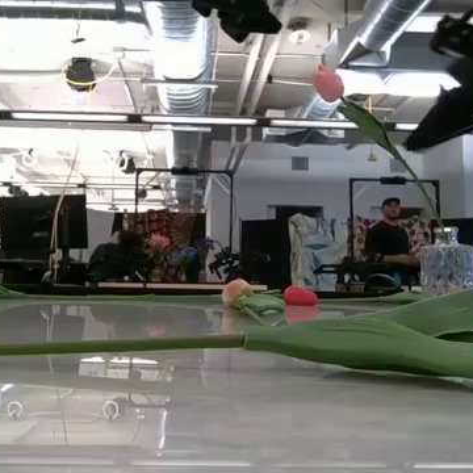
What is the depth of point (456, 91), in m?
0.421
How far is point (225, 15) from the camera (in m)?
0.510
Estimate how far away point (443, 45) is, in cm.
45.1
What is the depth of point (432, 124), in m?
0.455
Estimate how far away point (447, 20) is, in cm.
43.0
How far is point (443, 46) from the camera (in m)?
0.451
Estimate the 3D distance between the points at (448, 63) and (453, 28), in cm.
6.3
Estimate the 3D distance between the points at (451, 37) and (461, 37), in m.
0.009
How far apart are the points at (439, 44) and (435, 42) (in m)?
0.004
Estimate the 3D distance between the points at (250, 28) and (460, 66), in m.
0.219
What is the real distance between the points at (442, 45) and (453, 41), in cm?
1.2
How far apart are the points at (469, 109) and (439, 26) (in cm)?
9.8
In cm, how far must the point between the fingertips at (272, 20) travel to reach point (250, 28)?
4.0
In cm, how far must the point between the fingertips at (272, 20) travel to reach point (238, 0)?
4.2
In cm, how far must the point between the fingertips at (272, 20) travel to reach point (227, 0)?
5.1
